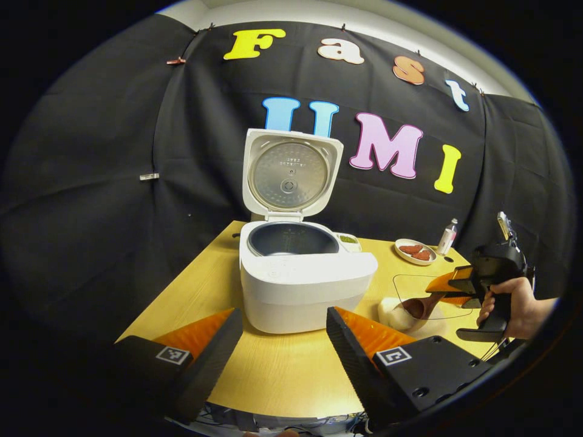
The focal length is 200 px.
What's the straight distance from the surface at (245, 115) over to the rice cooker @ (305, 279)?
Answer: The direct distance between the surface at (245, 115) and the rice cooker @ (305, 279) works out to 0.773 m.
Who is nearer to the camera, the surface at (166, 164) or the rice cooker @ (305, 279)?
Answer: The nearer to the camera, of the surface at (166, 164) and the rice cooker @ (305, 279), is the rice cooker @ (305, 279).
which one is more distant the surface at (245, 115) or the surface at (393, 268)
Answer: Ranking the surface at (245, 115) and the surface at (393, 268) by depth, the farther comes out as the surface at (245, 115).
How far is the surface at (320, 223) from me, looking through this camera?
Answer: The camera depth at the surface at (320, 223) is 0.847 m.
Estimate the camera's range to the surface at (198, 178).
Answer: The distance from the camera to the surface at (198, 178) comes out to 0.793 m.
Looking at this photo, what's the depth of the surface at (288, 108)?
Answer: The surface at (288, 108) appears at a camera distance of 0.683 m.
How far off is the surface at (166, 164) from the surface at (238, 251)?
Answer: The distance separating the surface at (238, 251) and the surface at (166, 164) is roughly 0.593 m.
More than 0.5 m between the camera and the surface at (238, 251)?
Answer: Yes
